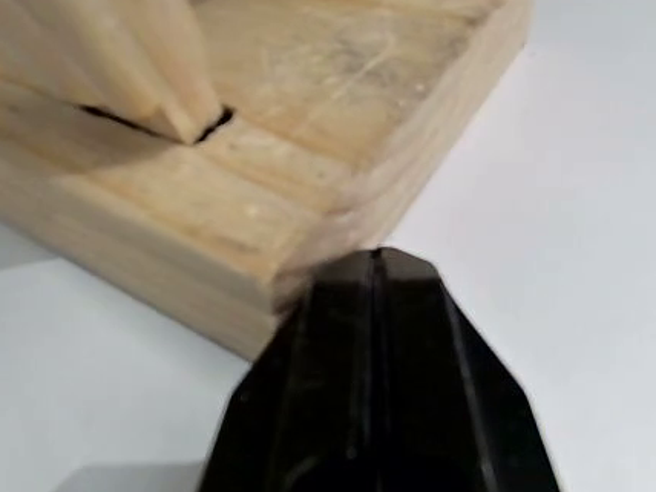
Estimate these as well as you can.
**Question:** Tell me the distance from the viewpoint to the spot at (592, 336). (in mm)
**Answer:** 101

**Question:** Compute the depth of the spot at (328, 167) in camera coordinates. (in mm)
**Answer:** 94

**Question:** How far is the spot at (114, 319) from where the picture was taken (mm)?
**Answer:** 112

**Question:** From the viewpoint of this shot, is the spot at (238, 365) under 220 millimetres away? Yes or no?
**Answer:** yes

